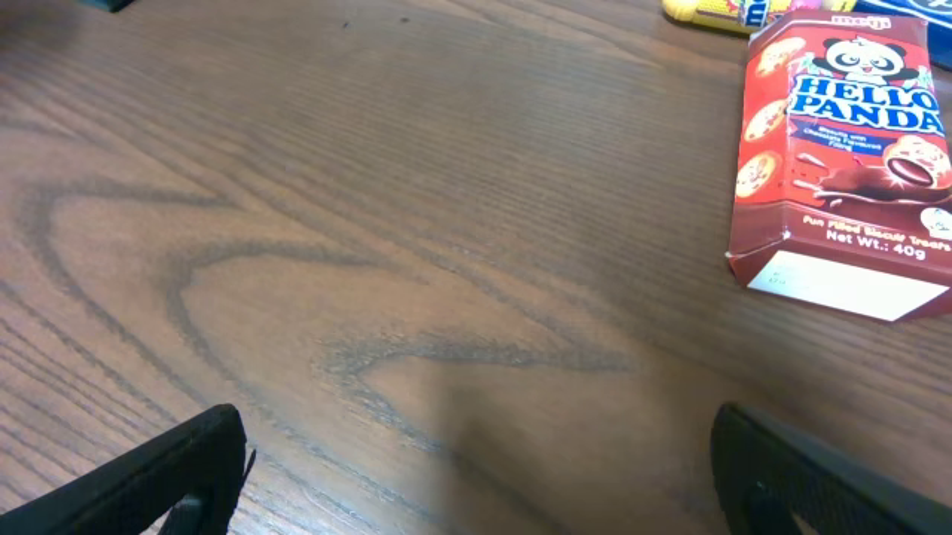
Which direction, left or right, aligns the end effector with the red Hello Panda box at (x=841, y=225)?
right
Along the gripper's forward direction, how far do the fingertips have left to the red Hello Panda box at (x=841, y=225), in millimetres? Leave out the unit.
90
